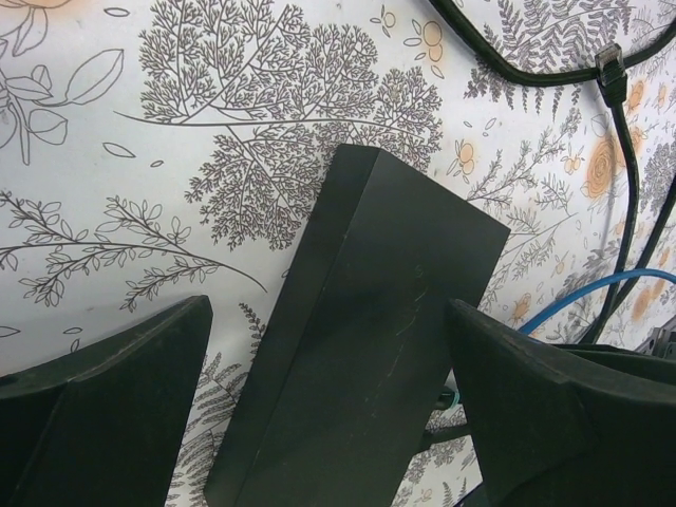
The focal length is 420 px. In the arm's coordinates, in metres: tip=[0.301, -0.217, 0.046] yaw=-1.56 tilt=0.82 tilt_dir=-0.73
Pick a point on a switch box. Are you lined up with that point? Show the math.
Switch box: pixel (359, 349)
Where the gripper would land if lowered straight down: (321, 304)
Error right in the image ≈ 0.018 m
Error up in the image ≈ -0.024 m
Image right, in the arm's axes = (cos(yaw), sin(yaw)) = (cos(-1.56), sin(-1.56)) = (0.011, -1.000)
Image up, in the arm's axes = (-sin(yaw), cos(yaw)) = (1.000, 0.011)
Move = error right × image right + error up × image up = 0.018 × (0.011, -1.000) + (-0.024) × (1.000, 0.011) = (-0.024, -0.018) m
Goal = tip + move = (0.301, -0.217) + (-0.024, -0.018) = (0.277, -0.235) m
Length of the move = √((-0.024)² + (-0.018)²) = 0.030 m
Lined up (within 0.02 m)? 0.030 ≥ 0.02, so no
